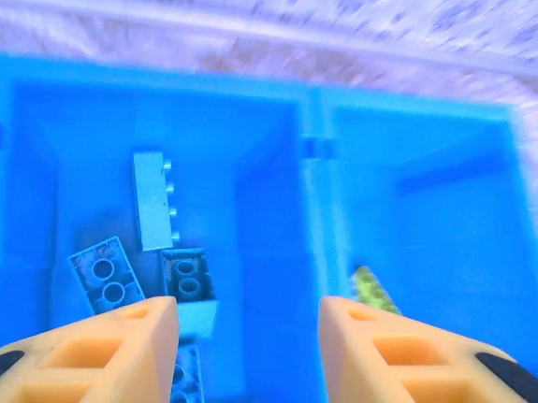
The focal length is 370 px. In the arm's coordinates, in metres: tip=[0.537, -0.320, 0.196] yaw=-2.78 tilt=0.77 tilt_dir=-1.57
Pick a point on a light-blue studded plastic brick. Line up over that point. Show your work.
Light-blue studded plastic brick: pixel (104, 272)
Where the gripper would land: (166, 293)
Offset right in the image ≈ -0.041 m
Offset up in the image ≈ 0.013 m
Image right, in the arm's axes = (cos(yaw), sin(yaw)) = (cos(-2.78), sin(-2.78)) = (-0.935, -0.354)
Image up, in the arm's axes = (-sin(yaw), cos(yaw)) = (0.354, -0.935)
Move = offset right × image right + offset up × image up = -0.041 × (-0.935, -0.354) + 0.013 × (0.354, -0.935) = (0.043, 0.002) m
New position = tip + move = (0.537, -0.320) + (0.043, 0.002) = (0.580, -0.318) m
Length of the move = √(0.043² + 0.002²) = 0.043 m
Lined up before the move (within 0.02 m)? 0.043 ≥ 0.02, so no
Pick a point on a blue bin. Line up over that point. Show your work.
Blue bin: pixel (306, 183)
Where the gripper would land: (166, 293)
Offset right in the image ≈ 0.052 m
Offset up in the image ≈ 0.055 m
Image right, in the arm's axes = (cos(yaw), sin(yaw)) = (cos(-2.78), sin(-2.78)) = (-0.935, -0.354)
Image up, in the arm's axes = (-sin(yaw), cos(yaw)) = (0.354, -0.935)
Move = offset right × image right + offset up × image up = 0.052 × (-0.935, -0.354) + 0.055 × (0.354, -0.935) = (-0.029, -0.070) m
New position = tip + move = (0.537, -0.320) + (-0.029, -0.070) = (0.508, -0.390) m
Length of the move = √((-0.029)² + (-0.070)²) = 0.076 m
Lined up before the move (within 0.02 m)? 0.076 ≥ 0.02, so no
